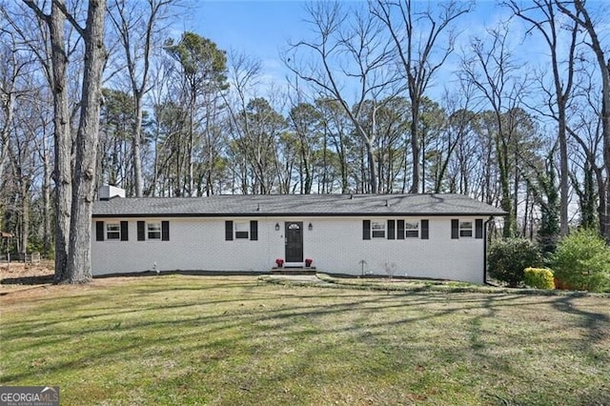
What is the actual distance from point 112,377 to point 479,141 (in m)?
33.0

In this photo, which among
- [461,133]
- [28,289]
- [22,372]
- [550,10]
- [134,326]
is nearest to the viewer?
[22,372]

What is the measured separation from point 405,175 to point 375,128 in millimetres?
7496

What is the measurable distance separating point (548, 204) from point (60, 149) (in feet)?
78.6

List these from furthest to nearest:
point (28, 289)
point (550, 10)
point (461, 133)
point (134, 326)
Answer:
point (461, 133), point (550, 10), point (28, 289), point (134, 326)

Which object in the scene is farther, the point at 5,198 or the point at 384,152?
the point at 384,152

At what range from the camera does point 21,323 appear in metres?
6.25

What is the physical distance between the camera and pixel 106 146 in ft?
105

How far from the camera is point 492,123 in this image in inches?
1186

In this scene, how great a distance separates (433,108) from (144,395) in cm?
3142

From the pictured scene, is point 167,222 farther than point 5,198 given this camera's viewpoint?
No

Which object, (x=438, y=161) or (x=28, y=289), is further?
(x=438, y=161)

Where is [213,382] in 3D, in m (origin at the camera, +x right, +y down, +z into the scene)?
(-0.92, 1.80, 3.80)

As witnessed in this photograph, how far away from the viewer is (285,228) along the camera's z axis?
1541cm

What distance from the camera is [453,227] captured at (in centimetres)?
1496

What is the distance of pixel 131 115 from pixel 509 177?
30243 millimetres

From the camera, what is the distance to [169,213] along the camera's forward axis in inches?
605

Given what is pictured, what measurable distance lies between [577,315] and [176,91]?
92.8ft

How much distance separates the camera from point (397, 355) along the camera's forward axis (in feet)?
14.9

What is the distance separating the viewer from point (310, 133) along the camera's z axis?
3309cm

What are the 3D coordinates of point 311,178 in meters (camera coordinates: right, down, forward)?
(0.58, -2.27, 35.38)

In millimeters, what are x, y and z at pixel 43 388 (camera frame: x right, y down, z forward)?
(-2565, 1817, 3721)

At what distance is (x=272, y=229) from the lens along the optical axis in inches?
605
